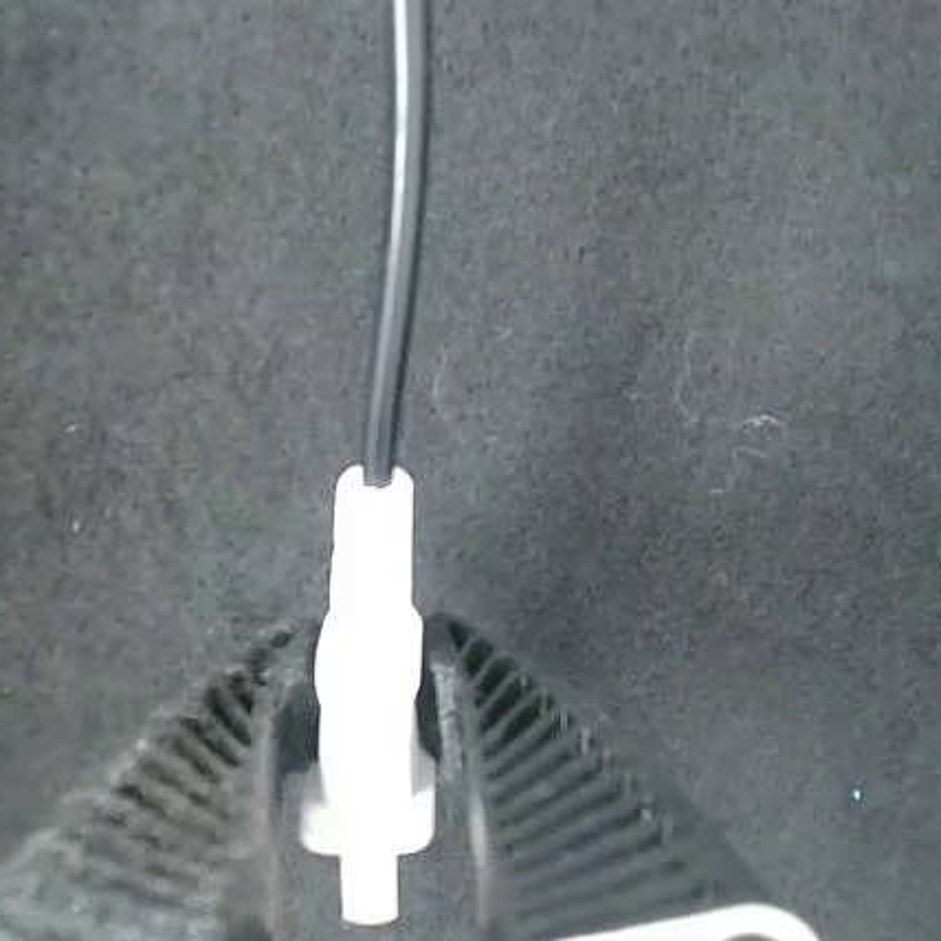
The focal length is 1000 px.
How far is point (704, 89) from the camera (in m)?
0.142
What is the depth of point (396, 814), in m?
0.119
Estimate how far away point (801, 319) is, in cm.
14.6
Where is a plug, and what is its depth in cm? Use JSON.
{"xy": [368, 684], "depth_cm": 11.4}
